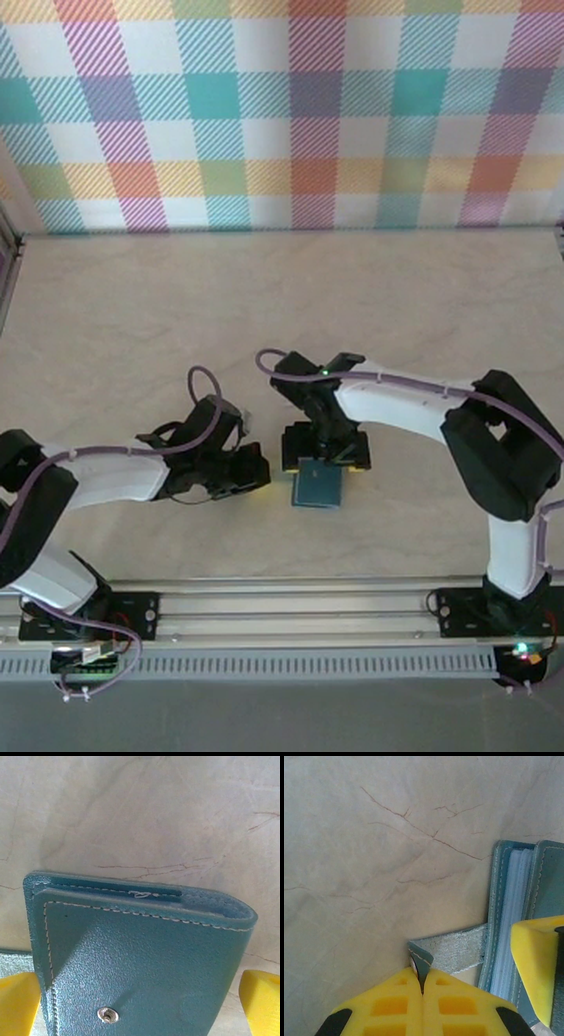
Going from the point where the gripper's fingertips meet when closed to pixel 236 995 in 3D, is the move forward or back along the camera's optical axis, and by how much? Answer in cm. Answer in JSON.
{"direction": "forward", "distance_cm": 1.7}

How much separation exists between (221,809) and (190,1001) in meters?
0.068

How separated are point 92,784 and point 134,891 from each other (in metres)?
0.036

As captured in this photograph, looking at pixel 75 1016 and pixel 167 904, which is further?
pixel 75 1016

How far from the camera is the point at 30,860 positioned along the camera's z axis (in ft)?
0.269

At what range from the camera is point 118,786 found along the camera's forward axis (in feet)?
0.227

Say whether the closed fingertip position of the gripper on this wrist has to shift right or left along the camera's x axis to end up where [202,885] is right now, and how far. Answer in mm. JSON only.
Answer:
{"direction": "right", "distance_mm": 23}

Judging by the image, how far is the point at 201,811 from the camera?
0.234 feet

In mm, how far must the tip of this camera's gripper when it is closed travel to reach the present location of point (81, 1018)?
31

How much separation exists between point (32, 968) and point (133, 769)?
0.311 feet

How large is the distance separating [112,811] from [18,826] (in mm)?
33

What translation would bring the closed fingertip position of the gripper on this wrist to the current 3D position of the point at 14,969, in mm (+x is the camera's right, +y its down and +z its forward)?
(-60, 0, 15)

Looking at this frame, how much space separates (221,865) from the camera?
79 millimetres

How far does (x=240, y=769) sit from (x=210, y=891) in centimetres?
3.8

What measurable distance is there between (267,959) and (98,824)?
0.289 ft

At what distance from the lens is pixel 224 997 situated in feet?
0.275

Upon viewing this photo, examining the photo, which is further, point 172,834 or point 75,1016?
point 75,1016

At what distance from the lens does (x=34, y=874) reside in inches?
3.20

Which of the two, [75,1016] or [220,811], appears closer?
[220,811]

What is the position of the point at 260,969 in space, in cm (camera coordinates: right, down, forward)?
(5.3, 3.2, 10.1)

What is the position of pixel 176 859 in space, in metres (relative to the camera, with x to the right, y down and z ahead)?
(0.013, -0.013, 0.079)

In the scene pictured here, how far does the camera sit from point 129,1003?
8.9 centimetres

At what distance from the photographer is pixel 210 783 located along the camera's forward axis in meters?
0.067

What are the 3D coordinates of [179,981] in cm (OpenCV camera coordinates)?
(1.4, 3.0, 8.0)

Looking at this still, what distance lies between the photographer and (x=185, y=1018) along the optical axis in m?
0.090
